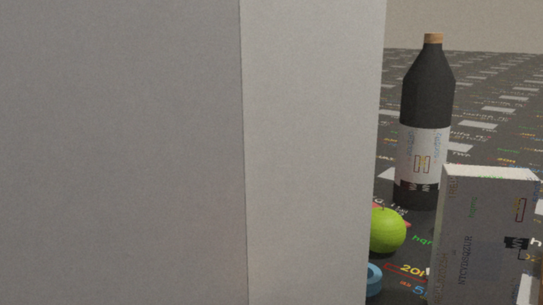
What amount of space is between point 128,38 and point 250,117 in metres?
0.10

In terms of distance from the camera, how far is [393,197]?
797 mm

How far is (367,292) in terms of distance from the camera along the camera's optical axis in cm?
52.6

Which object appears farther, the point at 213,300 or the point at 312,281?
the point at 312,281

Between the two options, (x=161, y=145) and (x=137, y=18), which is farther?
(x=161, y=145)

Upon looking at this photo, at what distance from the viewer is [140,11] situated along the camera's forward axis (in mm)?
268

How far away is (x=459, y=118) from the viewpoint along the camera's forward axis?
1.45 meters

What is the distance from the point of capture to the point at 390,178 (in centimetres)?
91.8

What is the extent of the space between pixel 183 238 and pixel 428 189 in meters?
0.55

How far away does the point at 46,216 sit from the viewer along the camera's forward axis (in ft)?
0.92

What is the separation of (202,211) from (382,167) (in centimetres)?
73.3

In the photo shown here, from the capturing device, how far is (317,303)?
433 millimetres

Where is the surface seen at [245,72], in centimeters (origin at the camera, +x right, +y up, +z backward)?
(-1.9, 6.0, -31.3)

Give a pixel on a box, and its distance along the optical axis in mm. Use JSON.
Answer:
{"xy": [481, 239], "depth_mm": 454}

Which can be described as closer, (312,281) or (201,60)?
(201,60)

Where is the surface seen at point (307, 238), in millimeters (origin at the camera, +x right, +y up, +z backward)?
(34, -82, -399)

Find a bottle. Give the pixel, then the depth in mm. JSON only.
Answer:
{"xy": [423, 127], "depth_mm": 714}

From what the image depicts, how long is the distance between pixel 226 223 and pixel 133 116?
0.365ft

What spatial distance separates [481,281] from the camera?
1.537ft
